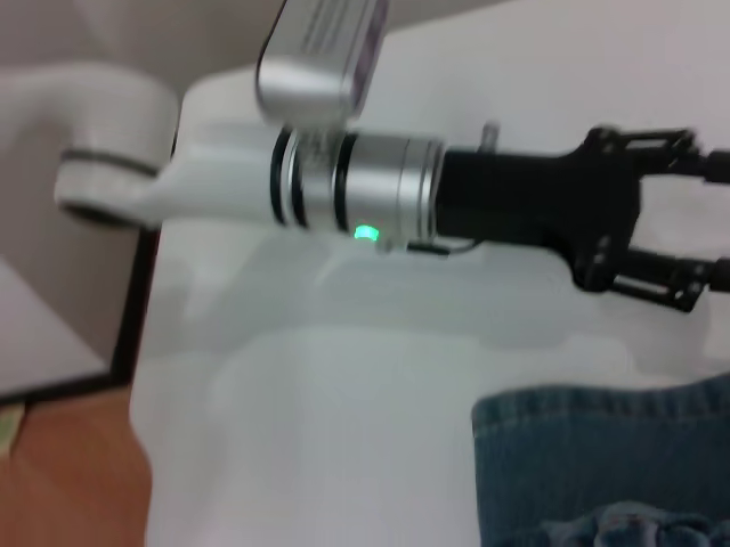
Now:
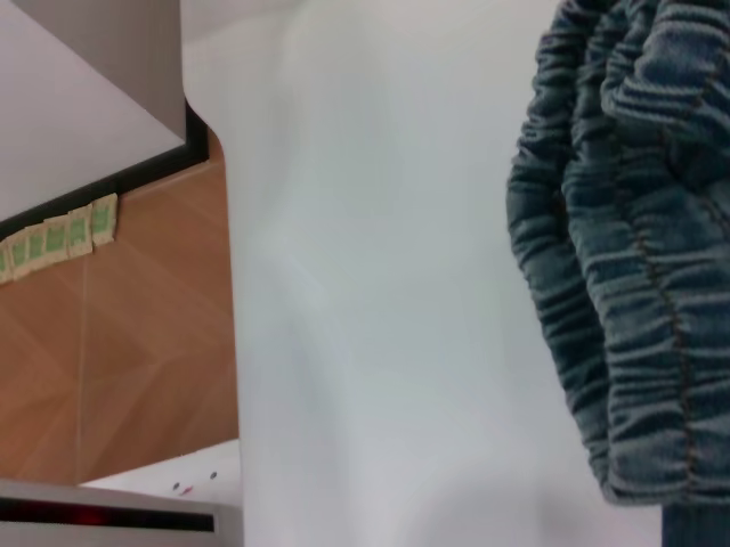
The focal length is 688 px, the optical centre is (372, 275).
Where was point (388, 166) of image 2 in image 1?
[301, 528]
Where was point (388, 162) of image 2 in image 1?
[302, 523]
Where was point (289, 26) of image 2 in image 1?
[235, 373]
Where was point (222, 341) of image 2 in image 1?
out of view
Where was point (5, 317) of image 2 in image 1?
out of view
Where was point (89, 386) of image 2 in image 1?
out of view
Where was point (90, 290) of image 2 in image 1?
out of view
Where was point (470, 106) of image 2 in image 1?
[377, 484]
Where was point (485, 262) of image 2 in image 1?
out of view
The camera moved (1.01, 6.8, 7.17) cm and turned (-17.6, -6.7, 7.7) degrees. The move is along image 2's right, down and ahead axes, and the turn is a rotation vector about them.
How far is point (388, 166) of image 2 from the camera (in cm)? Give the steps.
Same point in image 1: (301, 528)
Lens distortion: small
Corrected for the turn = (301, 528) rotated by (17.6, 6.7, -7.7) degrees = (403, 308)
Disparity in y = 308 - 166 = 142 px
Pixels from centre = 308 - 275 = 33 px
Depth = (focal length * move down - pixels from centre * move ahead) / disparity = (688 * 6.8 - 33 * 7.17) / 142 = (4678.4 - 236.61) / 142 = 4441.79 / 142 = 31.3 cm
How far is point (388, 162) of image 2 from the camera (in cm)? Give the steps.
Same point in image 1: (302, 523)
Lens distortion: small
Corrected for the turn = (302, 523) rotated by (17.6, 6.7, -7.7) degrees = (403, 303)
Disparity in y = 303 - 162 = 141 px
Pixels from centre = 303 - 275 = 28 px
Depth = (focal length * move down - pixels from centre * move ahead) / disparity = (688 * 6.8 - 28 * 7.17) / 141 = (4678.4 - 200.76) / 141 = 4477.64 / 141 = 31.8 cm
